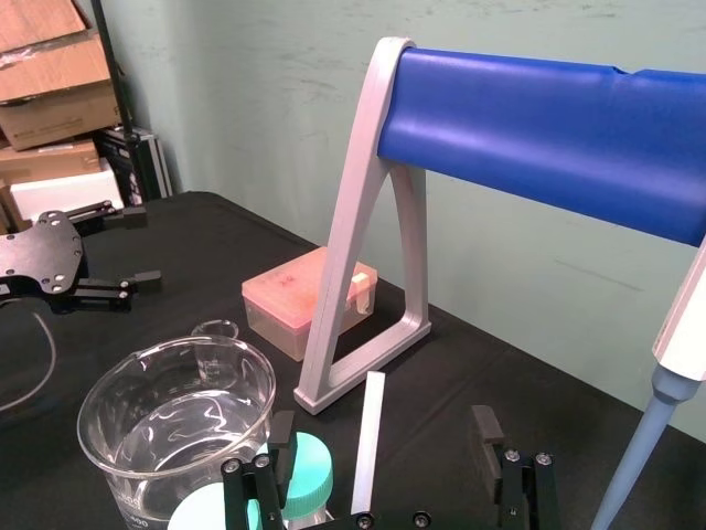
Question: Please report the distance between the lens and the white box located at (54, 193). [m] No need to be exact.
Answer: 1.40

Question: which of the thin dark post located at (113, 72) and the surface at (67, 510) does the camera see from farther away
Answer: thin dark post located at (113, 72)

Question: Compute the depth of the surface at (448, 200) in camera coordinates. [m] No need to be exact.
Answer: 0.76

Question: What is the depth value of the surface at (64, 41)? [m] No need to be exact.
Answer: 1.37

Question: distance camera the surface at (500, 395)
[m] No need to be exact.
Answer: 0.38

